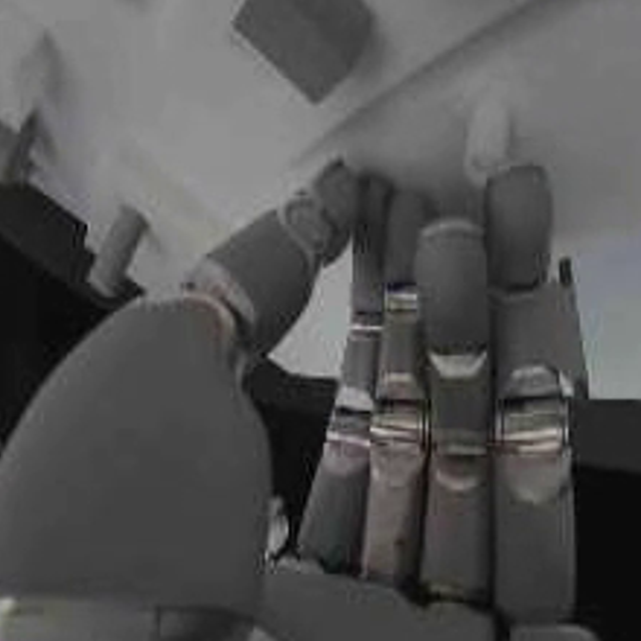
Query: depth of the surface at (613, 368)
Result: approx. 14.4 centimetres
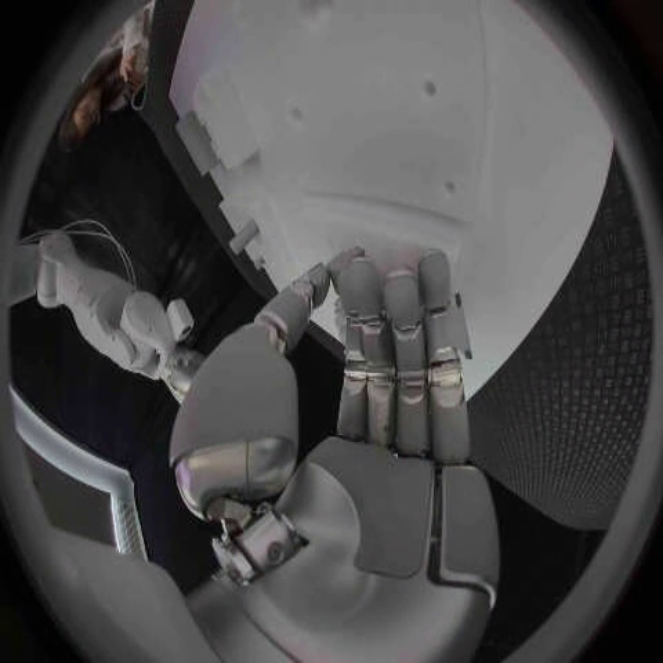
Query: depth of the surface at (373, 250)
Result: approx. 11.2 centimetres
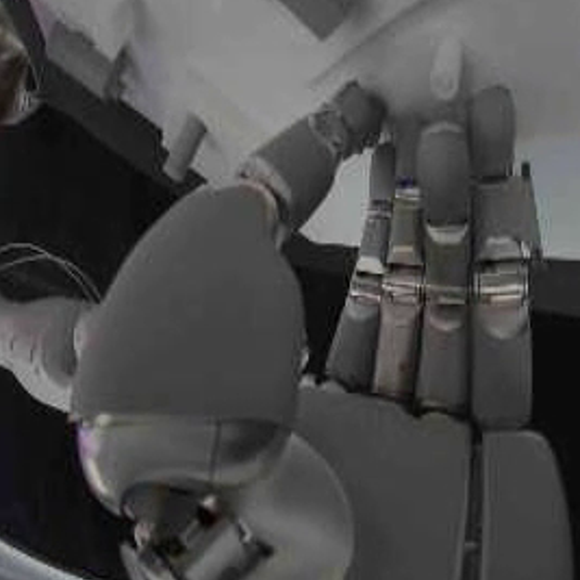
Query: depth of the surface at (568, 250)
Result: approx. 12.7 centimetres
